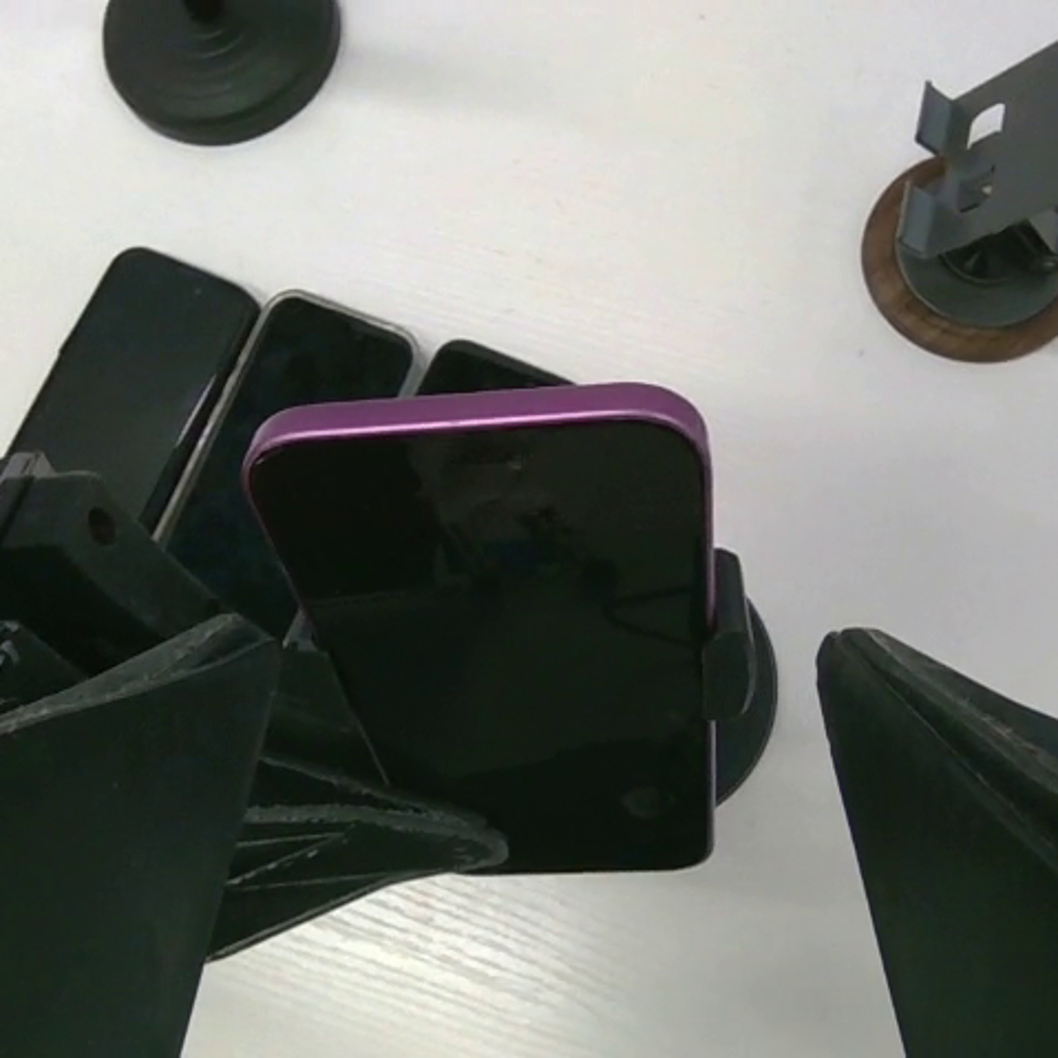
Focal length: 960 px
**Question:** Trimming the image upward from its lower edge, which of the black phone at (153,350) or the purple-edged phone at (484,522) is the last to be trimmed off?
**Answer:** the black phone

**Question:** Camera's view: is leftward or rightward the way to push the black phone at (153,350) so it ends up touching the purple-edged phone at (484,522)?
**Answer:** rightward

**Question:** Would the purple-edged phone at (484,522) have a smaller row number than the black phone at (153,350) in an image array where row 0 is the top?
**Answer:** no

**Question:** Placing cropped thumbnails of the black phone at (153,350) and the purple-edged phone at (484,522) side by side in their original left-to-right order, which would be at the right end, the black phone at (153,350) or the purple-edged phone at (484,522)?
**Answer:** the purple-edged phone

